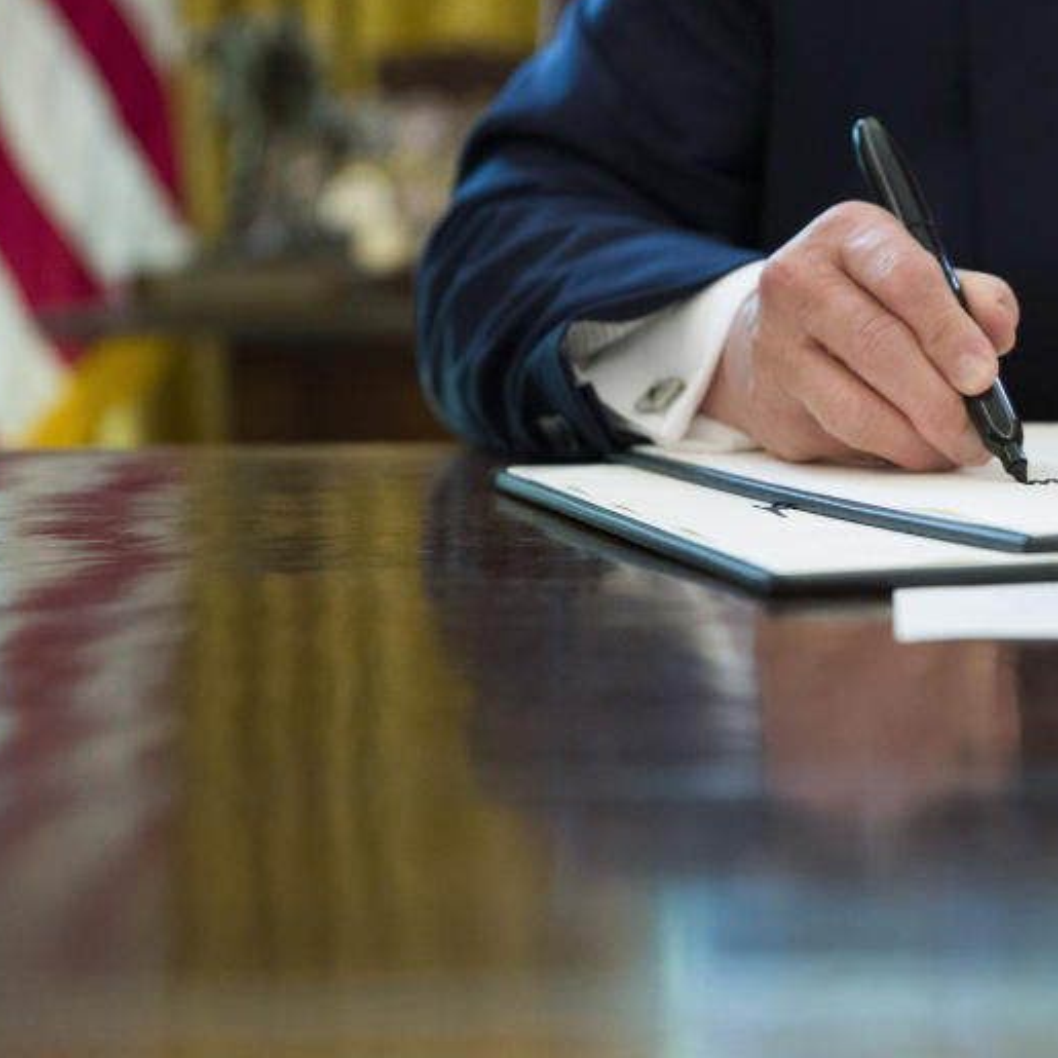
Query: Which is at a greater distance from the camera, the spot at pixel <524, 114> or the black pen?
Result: The spot at pixel <524, 114>, by depth.
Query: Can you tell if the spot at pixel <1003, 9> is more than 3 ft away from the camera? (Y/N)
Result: Y
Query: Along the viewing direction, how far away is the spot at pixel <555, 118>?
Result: About 4.1 ft from the camera.
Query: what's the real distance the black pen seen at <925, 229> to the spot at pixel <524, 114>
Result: About 1.1 ft.
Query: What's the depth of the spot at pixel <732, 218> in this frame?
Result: Roughly 4.3 ft from the viewpoint.
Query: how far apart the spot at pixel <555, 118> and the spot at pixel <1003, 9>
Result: Straight line: 0.7 ft.
